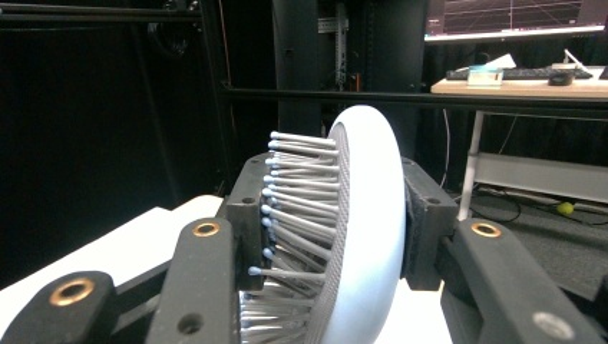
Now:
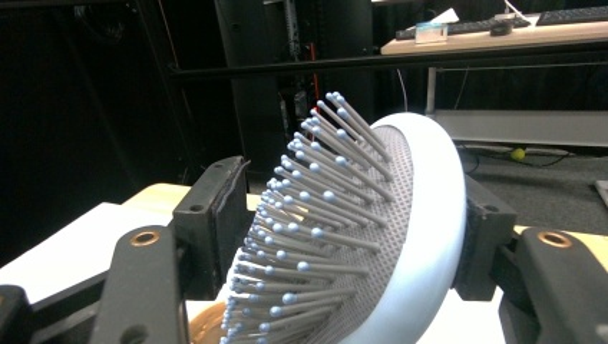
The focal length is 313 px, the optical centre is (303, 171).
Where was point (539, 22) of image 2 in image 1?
[603, 75]
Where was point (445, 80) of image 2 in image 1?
[491, 125]
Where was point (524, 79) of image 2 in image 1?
[578, 131]
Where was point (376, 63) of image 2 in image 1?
[422, 101]
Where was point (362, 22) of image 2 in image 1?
[412, 59]
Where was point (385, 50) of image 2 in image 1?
[434, 89]
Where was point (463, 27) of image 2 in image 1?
[519, 74]
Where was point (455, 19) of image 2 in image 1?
[512, 65]
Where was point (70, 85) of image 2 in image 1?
[133, 92]
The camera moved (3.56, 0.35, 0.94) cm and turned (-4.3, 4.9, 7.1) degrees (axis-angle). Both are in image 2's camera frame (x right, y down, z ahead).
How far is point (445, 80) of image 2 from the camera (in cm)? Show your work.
Match in image 1: (491, 125)
Lens distortion: small
With the camera's turn undone = (491, 125) rotated by (4.3, -4.9, -7.1) degrees = (451, 83)
Parallax in x = 451 − 445 = 6 px, too small to triangulate
Depth by eye ≈ 148.3 cm
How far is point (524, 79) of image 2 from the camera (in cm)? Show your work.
Match in image 1: (578, 131)
Lens distortion: small
With the camera's turn undone = (578, 131) rotated by (4.3, -4.9, -7.1) degrees = (530, 80)
Parallax in x = 530 − 524 = 6 px, too small to triangulate
Depth by eye ≈ 148.8 cm
